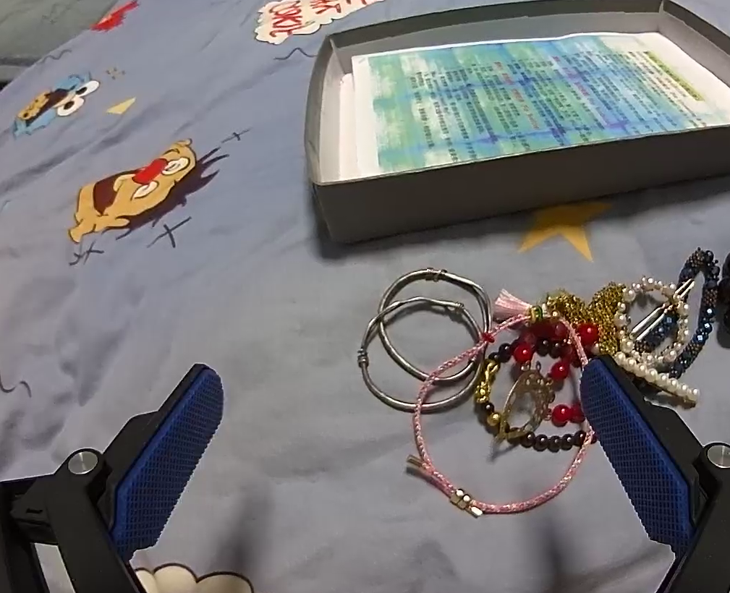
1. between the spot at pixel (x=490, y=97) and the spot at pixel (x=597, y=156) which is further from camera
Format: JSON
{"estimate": "spot at pixel (x=490, y=97)"}
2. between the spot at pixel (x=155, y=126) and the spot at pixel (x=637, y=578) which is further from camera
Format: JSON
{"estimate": "spot at pixel (x=155, y=126)"}
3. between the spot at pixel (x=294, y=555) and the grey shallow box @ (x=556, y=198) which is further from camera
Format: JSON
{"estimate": "grey shallow box @ (x=556, y=198)"}
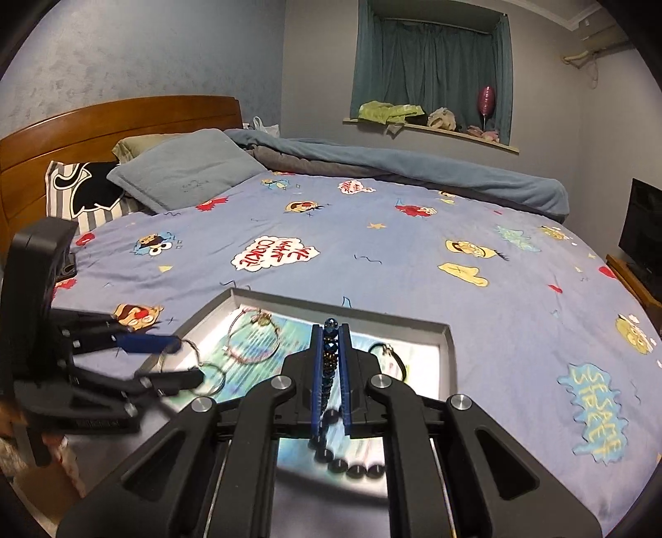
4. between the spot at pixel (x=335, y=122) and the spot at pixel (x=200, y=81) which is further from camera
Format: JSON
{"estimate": "spot at pixel (x=335, y=122)"}
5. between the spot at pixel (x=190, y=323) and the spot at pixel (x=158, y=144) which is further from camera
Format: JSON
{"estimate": "spot at pixel (x=158, y=144)"}
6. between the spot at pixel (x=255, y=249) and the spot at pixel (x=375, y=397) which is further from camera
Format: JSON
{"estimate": "spot at pixel (x=255, y=249)"}
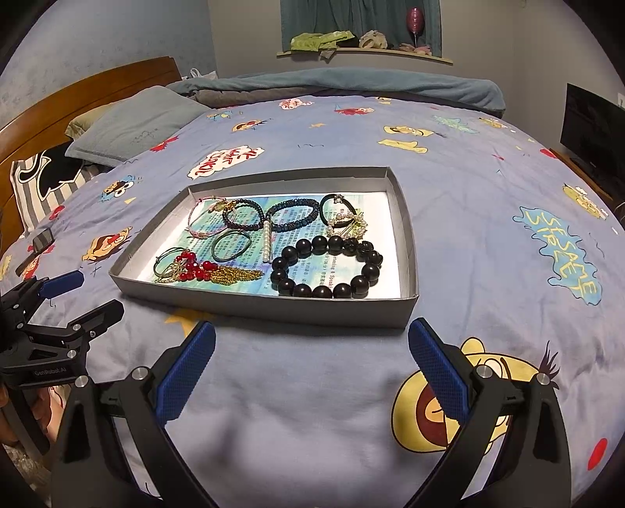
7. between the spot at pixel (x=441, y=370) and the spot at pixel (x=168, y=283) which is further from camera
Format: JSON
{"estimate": "spot at pixel (x=168, y=283)"}
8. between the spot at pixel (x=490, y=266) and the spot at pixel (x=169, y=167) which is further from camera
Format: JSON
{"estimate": "spot at pixel (x=169, y=167)"}
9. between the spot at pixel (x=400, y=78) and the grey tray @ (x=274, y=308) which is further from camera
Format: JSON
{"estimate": "spot at pixel (x=400, y=78)"}
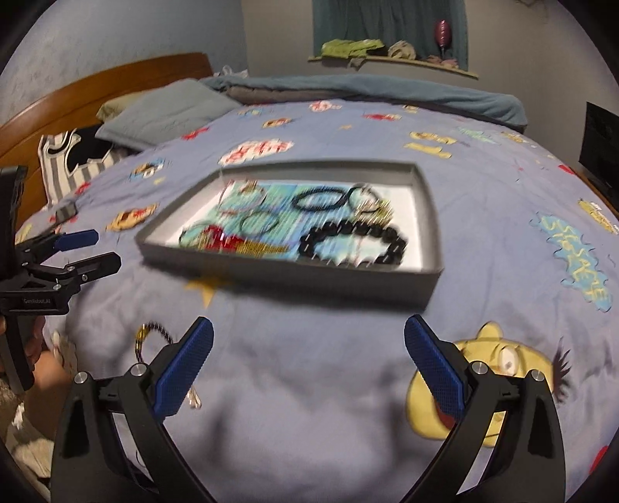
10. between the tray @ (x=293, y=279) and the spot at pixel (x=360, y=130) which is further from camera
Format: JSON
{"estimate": "spot at pixel (x=360, y=130)"}
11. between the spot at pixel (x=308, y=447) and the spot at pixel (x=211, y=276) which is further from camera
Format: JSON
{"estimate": "spot at pixel (x=211, y=276)"}
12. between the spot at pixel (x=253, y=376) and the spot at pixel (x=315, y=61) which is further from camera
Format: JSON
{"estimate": "spot at pixel (x=315, y=61)"}
